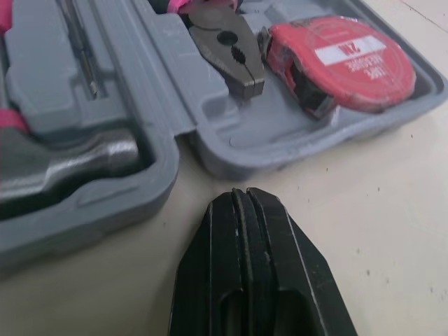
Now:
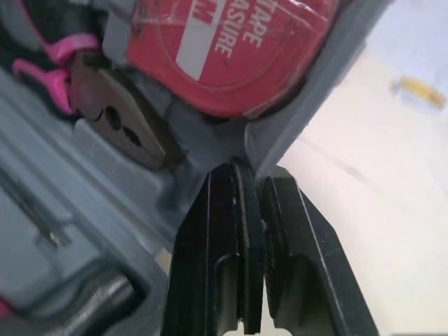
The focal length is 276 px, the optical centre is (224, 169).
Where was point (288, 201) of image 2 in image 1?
on the gripper
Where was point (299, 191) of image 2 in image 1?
on the gripper
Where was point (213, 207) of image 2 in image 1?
on the gripper
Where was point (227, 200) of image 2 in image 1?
on the gripper
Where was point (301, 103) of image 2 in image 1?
moved
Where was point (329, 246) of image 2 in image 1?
on the gripper
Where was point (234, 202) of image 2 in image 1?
on the gripper
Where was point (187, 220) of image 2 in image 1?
on the gripper
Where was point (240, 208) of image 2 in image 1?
on the gripper
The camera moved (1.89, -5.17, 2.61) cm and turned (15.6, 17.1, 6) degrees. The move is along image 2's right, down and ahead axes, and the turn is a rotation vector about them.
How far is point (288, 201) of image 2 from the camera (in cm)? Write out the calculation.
Match in image 1: it moves with the camera, so can't triangulate
Depth ≈ 6.7 cm
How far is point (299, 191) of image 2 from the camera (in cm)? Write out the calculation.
Match in image 1: it moves with the camera, so can't triangulate
Depth ≈ 7.0 cm
